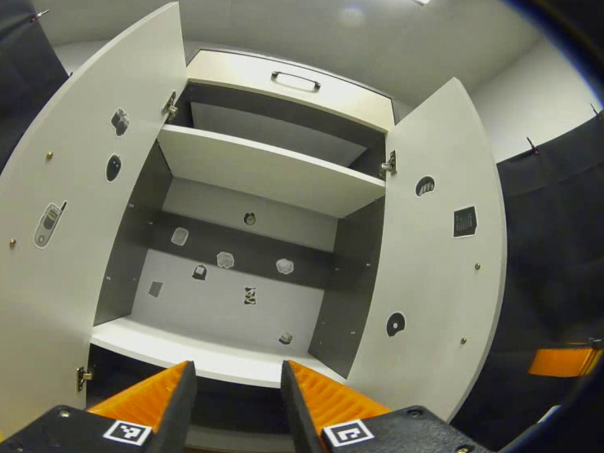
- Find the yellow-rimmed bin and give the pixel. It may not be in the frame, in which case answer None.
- None
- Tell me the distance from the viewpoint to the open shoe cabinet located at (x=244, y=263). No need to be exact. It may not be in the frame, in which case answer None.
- 68 cm from the camera.
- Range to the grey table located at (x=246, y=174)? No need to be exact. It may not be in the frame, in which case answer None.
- None
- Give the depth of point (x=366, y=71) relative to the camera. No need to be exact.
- 134 cm or so.
